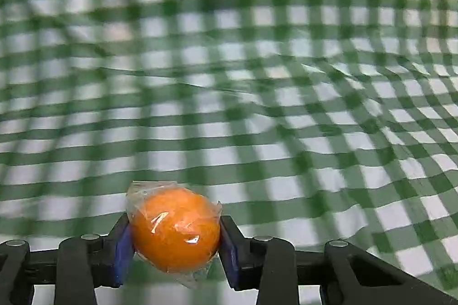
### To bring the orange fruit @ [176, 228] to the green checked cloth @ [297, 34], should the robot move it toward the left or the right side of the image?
Right

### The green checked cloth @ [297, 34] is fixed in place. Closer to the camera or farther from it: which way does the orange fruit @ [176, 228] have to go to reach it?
Farther

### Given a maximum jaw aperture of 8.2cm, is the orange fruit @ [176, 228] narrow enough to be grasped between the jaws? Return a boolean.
True

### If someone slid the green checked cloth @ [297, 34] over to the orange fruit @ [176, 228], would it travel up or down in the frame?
Down

